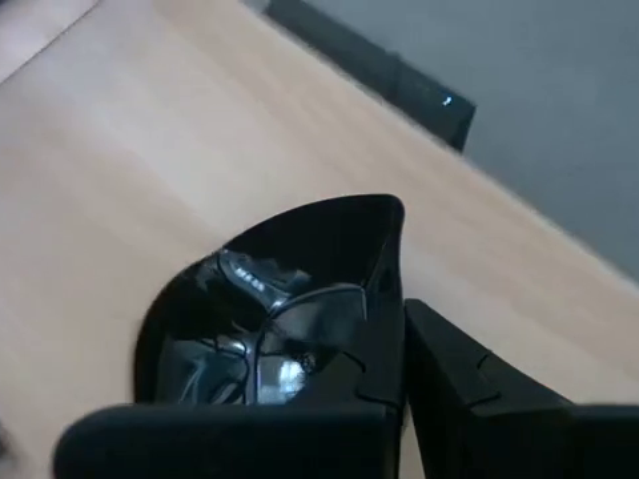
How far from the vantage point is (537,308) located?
0.491 feet

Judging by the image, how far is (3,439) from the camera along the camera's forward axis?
0.170 meters

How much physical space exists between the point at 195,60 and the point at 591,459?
0.214 metres

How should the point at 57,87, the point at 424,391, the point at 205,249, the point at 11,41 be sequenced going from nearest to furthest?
the point at 424,391 < the point at 205,249 < the point at 57,87 < the point at 11,41

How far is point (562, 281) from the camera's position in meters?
0.151

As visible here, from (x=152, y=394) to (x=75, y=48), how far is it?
0.172 m

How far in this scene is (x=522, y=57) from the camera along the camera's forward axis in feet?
4.161

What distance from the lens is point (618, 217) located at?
109.2cm

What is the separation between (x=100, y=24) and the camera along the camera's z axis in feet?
0.720

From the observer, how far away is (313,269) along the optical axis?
0.455 ft

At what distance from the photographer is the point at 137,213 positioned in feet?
0.615

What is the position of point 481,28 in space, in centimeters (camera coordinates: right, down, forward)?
(51.4, -67.0, 131.9)

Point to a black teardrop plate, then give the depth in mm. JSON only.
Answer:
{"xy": [273, 313], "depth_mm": 137}

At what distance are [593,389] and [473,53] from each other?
1376 mm

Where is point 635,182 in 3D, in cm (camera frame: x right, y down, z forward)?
(87.8, -15.8, 110.9)

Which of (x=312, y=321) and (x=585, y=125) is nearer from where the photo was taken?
(x=312, y=321)

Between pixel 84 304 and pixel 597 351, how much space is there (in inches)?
7.67
